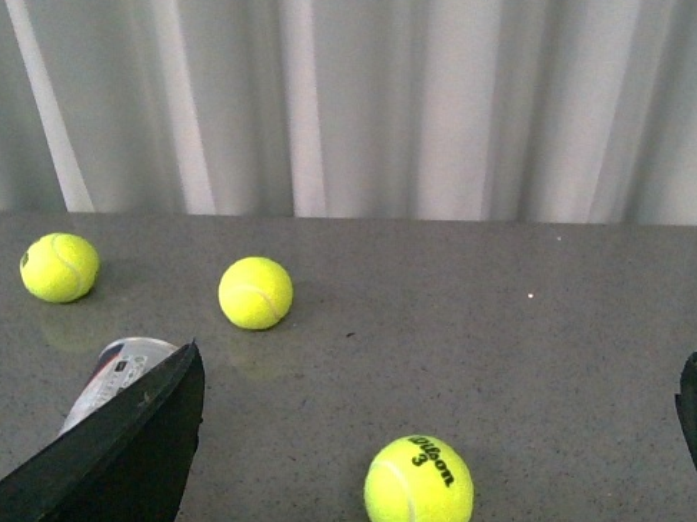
[request] Find a yellow-green ball. Give the pixel, then the depth in centimetres. Don't guess: give skip if it isn't shown.
[reply] (417, 492), 31.2 centimetres
